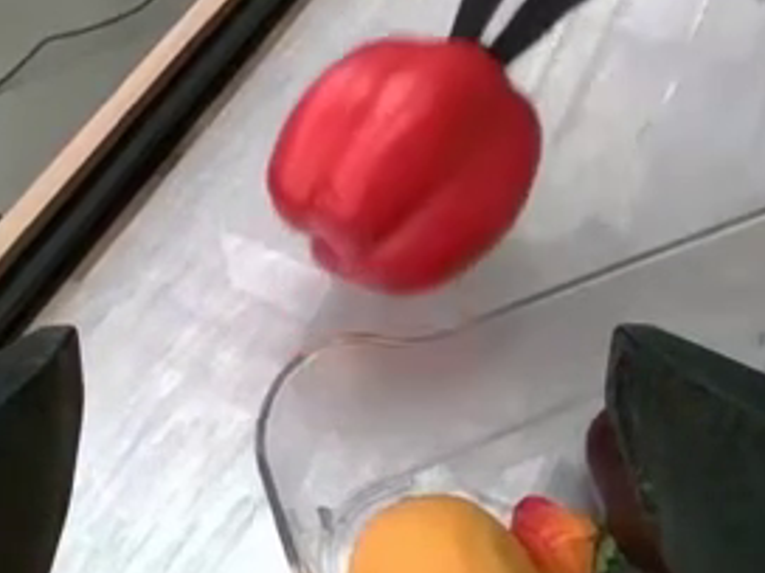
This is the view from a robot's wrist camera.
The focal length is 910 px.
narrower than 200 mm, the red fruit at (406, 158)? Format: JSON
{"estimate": true}
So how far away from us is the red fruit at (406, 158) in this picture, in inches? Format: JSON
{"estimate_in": 11.2}
